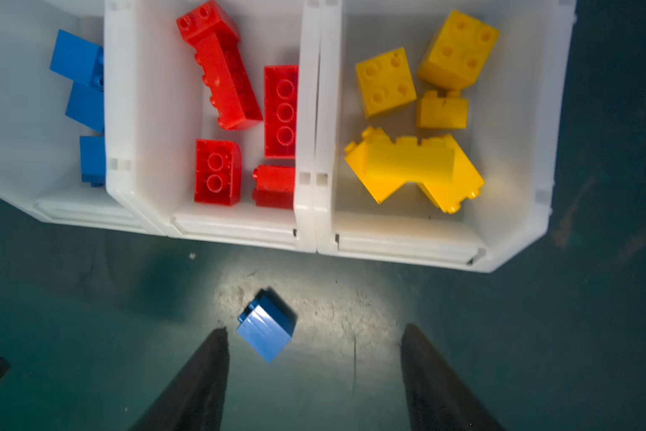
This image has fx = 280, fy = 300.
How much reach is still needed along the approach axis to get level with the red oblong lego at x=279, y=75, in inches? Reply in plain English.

The forward offset of the red oblong lego at x=279, y=75 from the gripper's fingertips along the tool axis is 6.5 inches.

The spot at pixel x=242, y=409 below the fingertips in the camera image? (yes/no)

Yes.

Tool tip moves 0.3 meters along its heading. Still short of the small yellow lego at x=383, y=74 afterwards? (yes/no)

no

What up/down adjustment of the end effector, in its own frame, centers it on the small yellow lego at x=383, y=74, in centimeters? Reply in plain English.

For the arm to point straight at the small yellow lego at x=383, y=74, its up/down shift in gripper coordinates is 6.4 centimeters up.

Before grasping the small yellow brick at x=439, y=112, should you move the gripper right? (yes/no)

yes

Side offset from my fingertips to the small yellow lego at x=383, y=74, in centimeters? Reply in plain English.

Centering the tool tip on the small yellow lego at x=383, y=74 calls for a sideways translation of 5.2 centimeters to the right.

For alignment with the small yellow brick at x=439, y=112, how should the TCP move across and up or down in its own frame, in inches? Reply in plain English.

In the tool frame, pointing the fingers straight at the small yellow brick at x=439, y=112 calls for a shift of 3.8 inches to the right and 1.5 inches up.

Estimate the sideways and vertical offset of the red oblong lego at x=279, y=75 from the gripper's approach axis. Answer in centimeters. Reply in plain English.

To line the gripper up with the red oblong lego at x=279, y=75 in its own frame, it should move 1.8 centimeters to the left and 5.9 centimeters up.

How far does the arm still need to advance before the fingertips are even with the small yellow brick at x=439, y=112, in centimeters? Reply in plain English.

The forward offset of the small yellow brick at x=439, y=112 from the gripper's fingertips along the tool axis is 13.8 centimeters.

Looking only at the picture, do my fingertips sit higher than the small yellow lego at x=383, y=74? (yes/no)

No.

